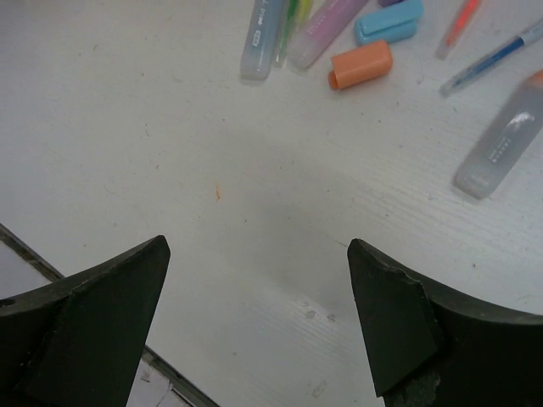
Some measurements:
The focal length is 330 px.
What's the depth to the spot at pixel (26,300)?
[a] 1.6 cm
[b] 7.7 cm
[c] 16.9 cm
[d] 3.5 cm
[b] 7.7 cm

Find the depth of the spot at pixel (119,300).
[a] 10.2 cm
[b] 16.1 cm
[a] 10.2 cm

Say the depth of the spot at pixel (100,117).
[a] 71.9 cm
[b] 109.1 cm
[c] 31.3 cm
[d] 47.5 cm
[c] 31.3 cm

